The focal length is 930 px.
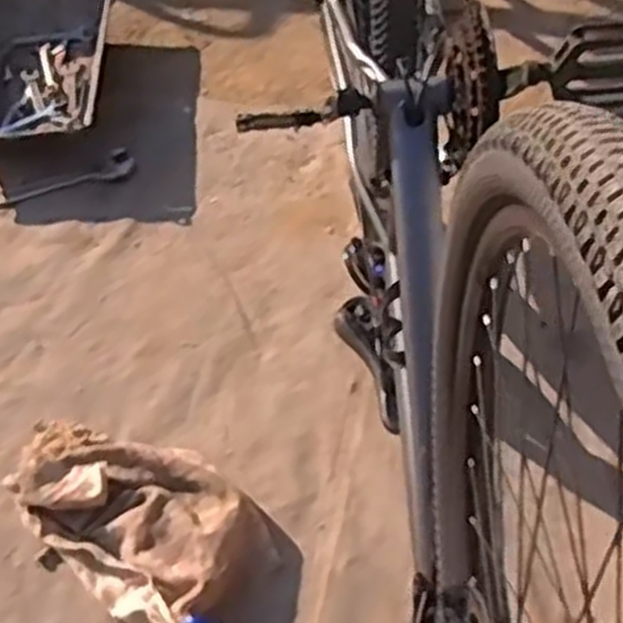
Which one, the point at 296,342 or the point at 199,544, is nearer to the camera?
the point at 199,544

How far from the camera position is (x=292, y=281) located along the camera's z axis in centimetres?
158.2

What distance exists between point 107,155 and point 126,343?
44.7cm

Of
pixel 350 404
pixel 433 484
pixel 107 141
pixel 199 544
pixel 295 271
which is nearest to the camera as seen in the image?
pixel 433 484

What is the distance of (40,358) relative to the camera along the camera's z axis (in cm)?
148.7

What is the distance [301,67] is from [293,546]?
3.280ft

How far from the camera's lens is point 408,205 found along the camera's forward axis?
93.7 centimetres

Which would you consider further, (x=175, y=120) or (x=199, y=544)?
(x=175, y=120)

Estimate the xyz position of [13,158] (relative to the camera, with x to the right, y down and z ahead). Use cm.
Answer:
(-57.9, -29.8, 177.0)

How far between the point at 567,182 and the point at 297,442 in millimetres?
1065

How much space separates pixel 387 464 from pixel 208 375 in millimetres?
313

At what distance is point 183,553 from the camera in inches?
48.88

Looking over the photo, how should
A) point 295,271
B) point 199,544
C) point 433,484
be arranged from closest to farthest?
1. point 433,484
2. point 199,544
3. point 295,271

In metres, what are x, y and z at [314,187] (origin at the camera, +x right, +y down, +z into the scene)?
(0.005, -0.227, 1.692)

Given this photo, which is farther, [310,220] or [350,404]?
[310,220]

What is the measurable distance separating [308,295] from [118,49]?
2.377 feet

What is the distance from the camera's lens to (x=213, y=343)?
4.901ft

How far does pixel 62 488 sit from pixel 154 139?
0.76 meters

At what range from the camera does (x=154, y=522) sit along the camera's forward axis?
4.188ft

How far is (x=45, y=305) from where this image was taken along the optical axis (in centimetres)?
154.0

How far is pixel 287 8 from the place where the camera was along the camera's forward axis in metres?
2.04

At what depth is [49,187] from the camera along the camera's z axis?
171.9cm

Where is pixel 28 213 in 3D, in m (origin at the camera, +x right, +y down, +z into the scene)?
(-0.525, -0.181, 1.690)
